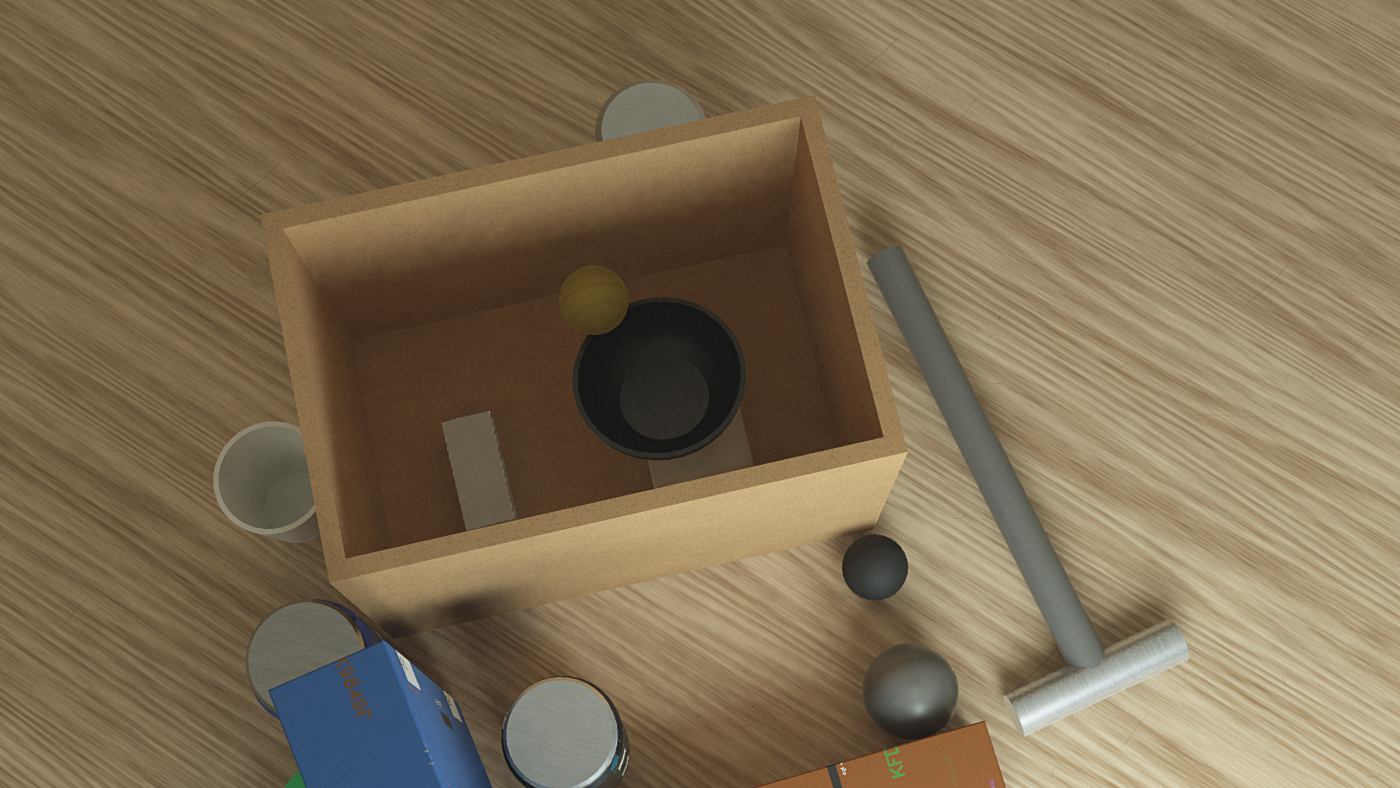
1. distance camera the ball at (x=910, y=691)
About 118.0 centimeters.
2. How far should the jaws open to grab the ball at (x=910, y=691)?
5.5 centimeters, roughly.
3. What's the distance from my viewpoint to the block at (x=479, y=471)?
It's roughly 123.1 centimeters from the lens.
